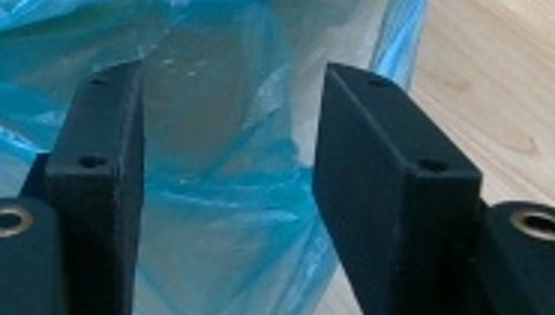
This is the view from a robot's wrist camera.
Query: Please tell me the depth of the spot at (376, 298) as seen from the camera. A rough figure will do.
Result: 0.09 meters.
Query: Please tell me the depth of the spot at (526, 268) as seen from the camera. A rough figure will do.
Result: 0.07 meters.
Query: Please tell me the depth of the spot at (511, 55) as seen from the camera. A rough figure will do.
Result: 0.35 meters.
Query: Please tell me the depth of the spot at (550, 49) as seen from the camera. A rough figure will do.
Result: 0.35 meters.
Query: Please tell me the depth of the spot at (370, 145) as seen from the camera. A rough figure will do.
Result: 0.09 meters.
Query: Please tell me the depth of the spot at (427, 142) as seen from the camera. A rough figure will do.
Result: 0.08 meters.
